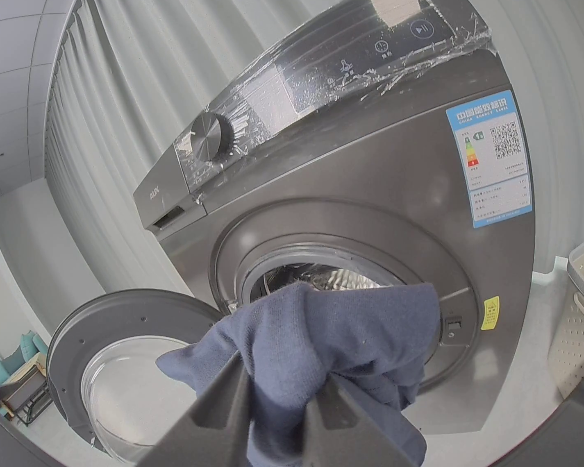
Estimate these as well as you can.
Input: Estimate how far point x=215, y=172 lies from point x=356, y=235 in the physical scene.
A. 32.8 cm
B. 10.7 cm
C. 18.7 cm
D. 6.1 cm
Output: C. 18.7 cm
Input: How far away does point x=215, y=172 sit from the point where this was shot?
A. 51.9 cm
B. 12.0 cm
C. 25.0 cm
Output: C. 25.0 cm
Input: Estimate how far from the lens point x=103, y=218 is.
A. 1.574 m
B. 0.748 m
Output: A. 1.574 m
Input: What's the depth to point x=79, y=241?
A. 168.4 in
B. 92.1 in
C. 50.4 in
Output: B. 92.1 in
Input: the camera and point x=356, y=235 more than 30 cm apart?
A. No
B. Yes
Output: A. No
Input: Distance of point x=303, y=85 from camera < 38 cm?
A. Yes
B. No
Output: A. Yes
